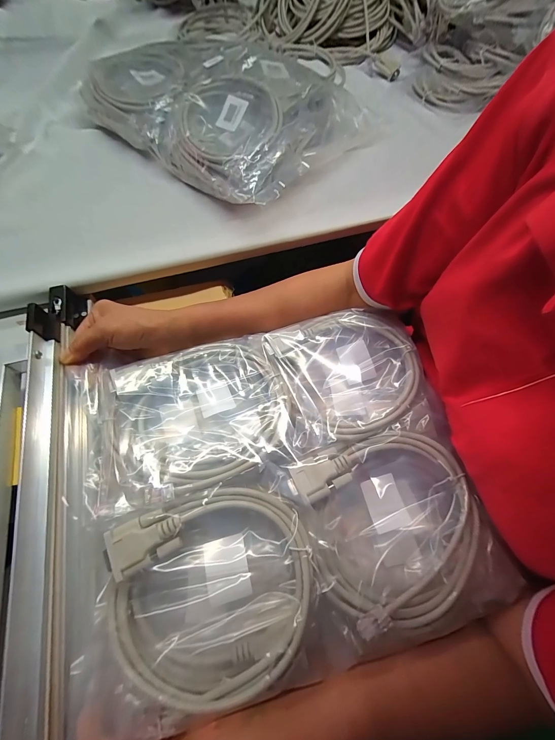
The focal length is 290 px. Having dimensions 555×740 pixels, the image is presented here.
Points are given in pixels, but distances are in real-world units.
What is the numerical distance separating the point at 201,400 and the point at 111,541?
11.7 centimetres

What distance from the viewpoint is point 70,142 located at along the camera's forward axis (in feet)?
1.420

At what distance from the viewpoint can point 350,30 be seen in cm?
53.9

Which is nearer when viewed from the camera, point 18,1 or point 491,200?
point 491,200

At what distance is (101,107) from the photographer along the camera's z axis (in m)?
0.389

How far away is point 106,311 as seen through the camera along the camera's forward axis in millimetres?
281

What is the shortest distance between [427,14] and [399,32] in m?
0.059

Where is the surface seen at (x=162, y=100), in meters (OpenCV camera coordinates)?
(-0.147, -0.345, 0.377)

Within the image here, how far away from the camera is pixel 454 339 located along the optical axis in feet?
0.674

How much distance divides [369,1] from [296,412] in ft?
2.488

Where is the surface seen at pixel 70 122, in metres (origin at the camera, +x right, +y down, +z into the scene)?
(-0.303, -0.363, 0.431)

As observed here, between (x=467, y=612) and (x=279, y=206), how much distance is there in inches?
16.96

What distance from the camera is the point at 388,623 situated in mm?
201

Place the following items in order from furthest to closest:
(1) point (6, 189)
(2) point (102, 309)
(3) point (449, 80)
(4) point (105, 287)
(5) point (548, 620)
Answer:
1. (3) point (449, 80)
2. (1) point (6, 189)
3. (4) point (105, 287)
4. (2) point (102, 309)
5. (5) point (548, 620)

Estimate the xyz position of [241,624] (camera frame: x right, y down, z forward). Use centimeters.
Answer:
(-2.6, 18.2, 21.1)

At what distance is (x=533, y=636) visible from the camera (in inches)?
7.10

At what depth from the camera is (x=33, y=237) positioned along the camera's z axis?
353 mm

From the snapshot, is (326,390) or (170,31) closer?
(326,390)

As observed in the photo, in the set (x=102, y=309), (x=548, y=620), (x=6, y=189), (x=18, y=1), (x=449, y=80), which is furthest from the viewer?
(x=18, y=1)

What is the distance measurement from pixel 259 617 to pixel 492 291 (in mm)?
271

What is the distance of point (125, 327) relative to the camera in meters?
0.273

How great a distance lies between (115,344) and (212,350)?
0.291 ft

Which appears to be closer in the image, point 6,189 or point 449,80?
point 6,189
